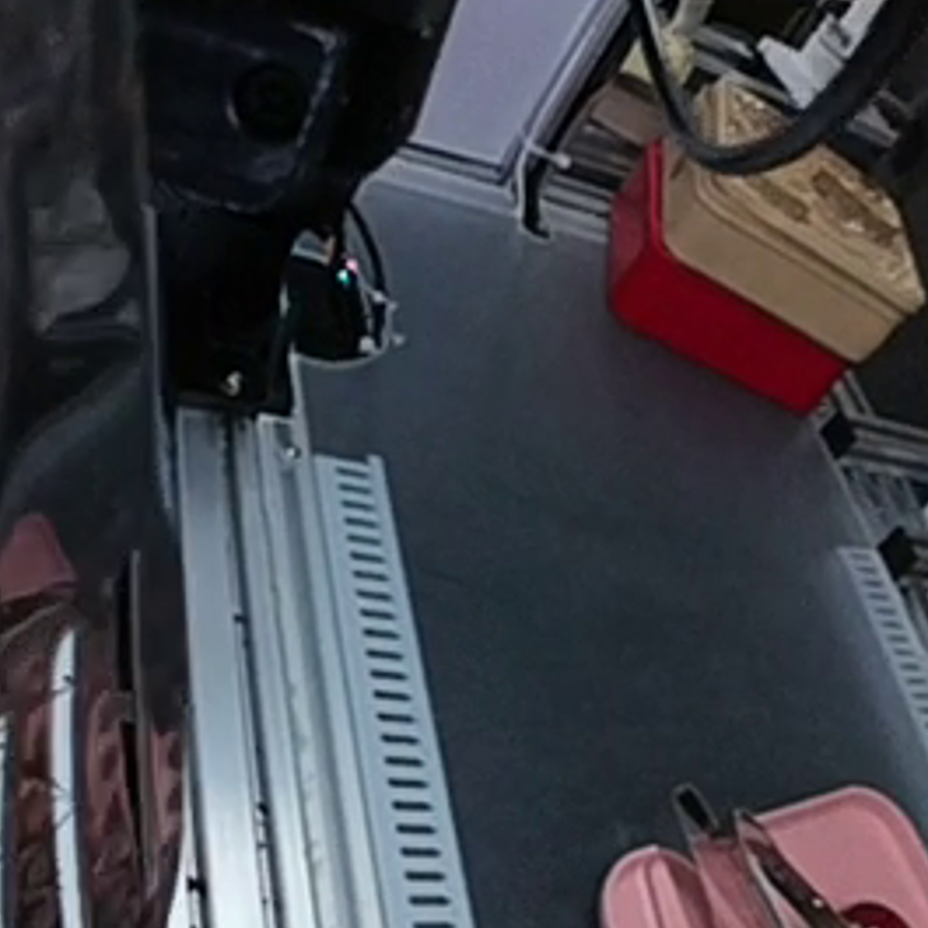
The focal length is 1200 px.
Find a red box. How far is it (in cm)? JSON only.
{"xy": [667, 302], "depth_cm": 81.5}
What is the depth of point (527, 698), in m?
0.556
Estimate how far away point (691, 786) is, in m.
0.557
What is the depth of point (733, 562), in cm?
69.4
